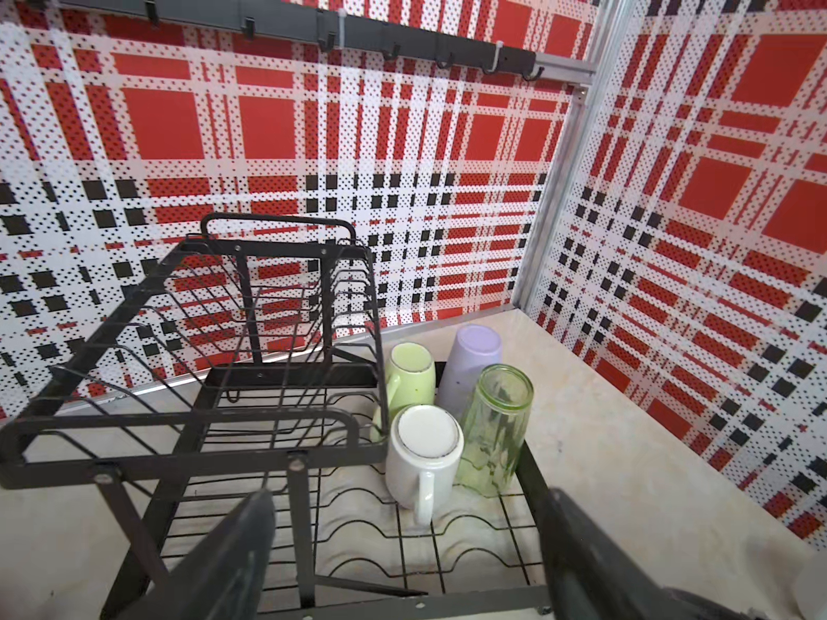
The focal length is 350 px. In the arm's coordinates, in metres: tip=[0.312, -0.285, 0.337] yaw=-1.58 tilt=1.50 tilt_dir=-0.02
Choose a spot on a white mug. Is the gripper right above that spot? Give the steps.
White mug: at (425, 451)
Where the gripper would land: below the image
Error right in the image ≈ 0.048 m
Error up in the image ≈ 0.191 m
Image right, in the arm's axes = (cos(yaw), sin(yaw)) = (cos(-1.58), sin(-1.58)) = (-0.009, -1.000)
Image up, in the arm's axes = (-sin(yaw), cos(yaw)) = (1.000, -0.009)
Move = error right × image right + error up × image up = 0.048 × (-0.009, -1.000) + 0.191 × (1.000, -0.009) = (0.191, -0.050) m
Target = tip + move = (0.312, -0.285) + (0.191, -0.050) = (0.503, -0.335) m
Length of the move = √(0.191² + (-0.050)²) = 0.197 m
Lined up (within 0.02 m)? 0.197 ≥ 0.02, so no
